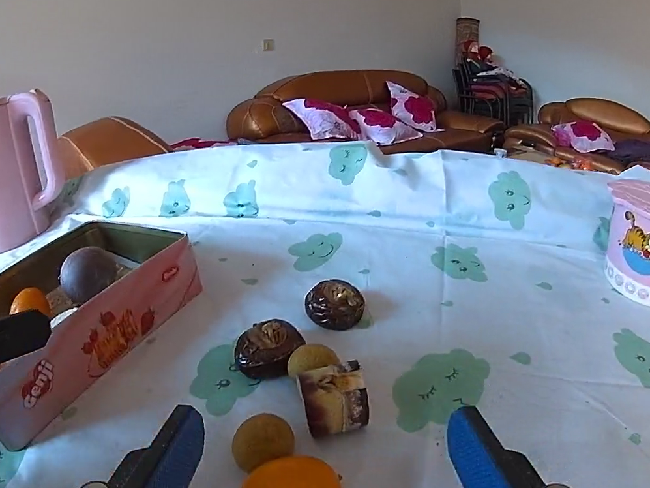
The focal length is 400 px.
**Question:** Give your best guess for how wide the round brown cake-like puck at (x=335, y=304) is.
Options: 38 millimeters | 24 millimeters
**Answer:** 38 millimeters

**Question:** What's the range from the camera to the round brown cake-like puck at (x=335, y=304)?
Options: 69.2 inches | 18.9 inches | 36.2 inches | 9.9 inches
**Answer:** 9.9 inches

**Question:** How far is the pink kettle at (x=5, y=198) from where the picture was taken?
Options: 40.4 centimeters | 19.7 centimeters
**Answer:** 40.4 centimeters

